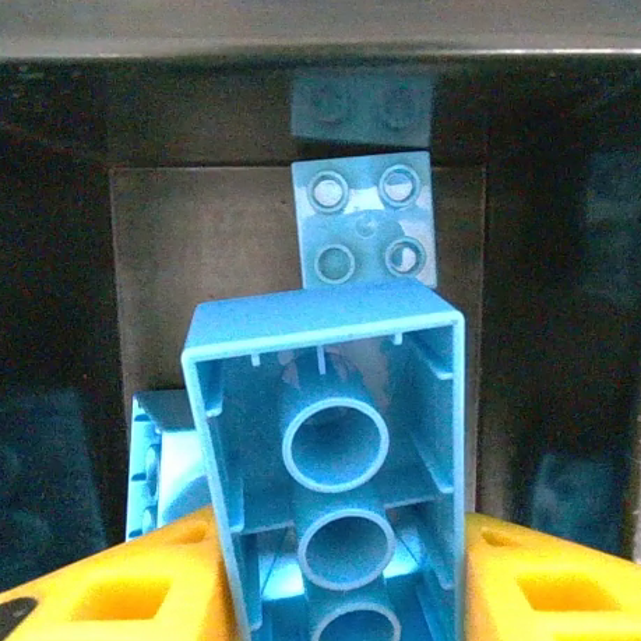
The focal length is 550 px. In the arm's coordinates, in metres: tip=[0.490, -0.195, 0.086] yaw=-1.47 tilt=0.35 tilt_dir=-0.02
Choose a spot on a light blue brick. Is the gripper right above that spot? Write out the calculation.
Light blue brick: at (335, 419)
Spot straight below the gripper: (350, 538)
Error right in the image ≈ -0.003 m
Error up in the image ≈ 0.022 m
Image right, in the arm's axes = (cos(yaw), sin(yaw)) = (cos(-1.47), sin(-1.47)) = (0.101, -0.995)
Image up, in the arm's axes = (-sin(yaw), cos(yaw)) = (0.995, 0.101)
Move = error right · image right + error up · image up = -0.003 · (0.101, -0.995) + 0.022 · (0.995, 0.101) = (0.022, 0.005) m
New position = tip + move = (0.490, -0.195) + (0.022, 0.005) = (0.512, -0.190) m
Length of the move = √(0.022² + 0.005²) = 0.023 m
Lined up (within 0.02 m)? 0.023 ≥ 0.02, so no
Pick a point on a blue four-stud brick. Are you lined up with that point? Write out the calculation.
Blue four-stud brick: at (360, 222)
Spot straight below the gripper: (350, 538)
Error right in the image ≈ 0.005 m
Error up in the image ≈ 0.057 m
Image right, in the arm's axes = (cos(yaw), sin(yaw)) = (cos(-1.47), sin(-1.47)) = (0.101, -0.995)
Image up, in the arm's axes = (-sin(yaw), cos(yaw)) = (0.995, 0.101)
Move = error right · image right + error up · image up = 0.005 · (0.101, -0.995) + 0.057 · (0.995, 0.101) = (0.057, 0.001) m
New position = tip + move = (0.490, -0.195) + (0.057, 0.001) = (0.547, -0.194) m
Length of the move = √(0.057² + 0.001²) = 0.057 m
Lined up (within 0.02 m)? 0.057 ≥ 0.02, so no
